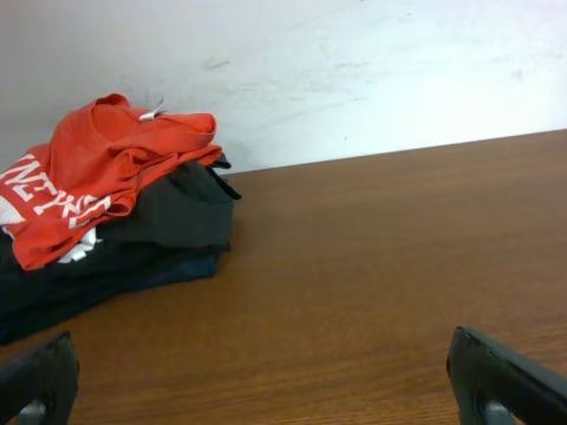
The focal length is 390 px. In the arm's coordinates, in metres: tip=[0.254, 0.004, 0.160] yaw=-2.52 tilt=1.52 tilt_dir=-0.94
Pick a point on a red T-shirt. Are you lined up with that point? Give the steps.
Red T-shirt: pixel (77, 178)
Where the gripper would land, going straight down: below the image
Error right in the image ≈ -0.195 m
Error up in the image ≈ 0.284 m
Image right, in the arm's axes = (cos(yaw), sin(yaw)) = (cos(-2.52), sin(-2.52)) = (-0.813, -0.582)
Image up, in the arm's axes = (-sin(yaw), cos(yaw)) = (0.582, -0.813)
Move = error right × image right + error up × image up = -0.195 × (-0.813, -0.582) + 0.284 × (0.582, -0.813) = (0.324, -0.117) m
Target = tip + move = (0.254, 0.004) + (0.324, -0.117) = (0.578, -0.113) m
Length of the move = √(0.324² + (-0.117)²) = 0.344 m
Lined up (within 0.02 m)? 0.344 ≥ 0.02, so no
